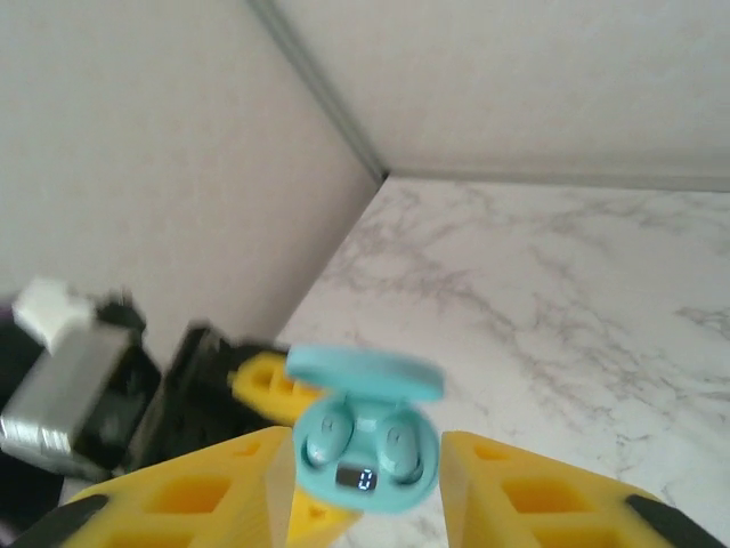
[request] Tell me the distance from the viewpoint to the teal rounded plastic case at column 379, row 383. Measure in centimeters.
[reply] About 15.6 cm.
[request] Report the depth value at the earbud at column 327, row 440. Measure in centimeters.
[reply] About 16.6 cm.
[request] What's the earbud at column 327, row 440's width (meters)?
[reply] About 0.014 m.
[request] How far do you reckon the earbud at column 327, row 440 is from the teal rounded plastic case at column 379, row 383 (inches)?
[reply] About 1.2 in.
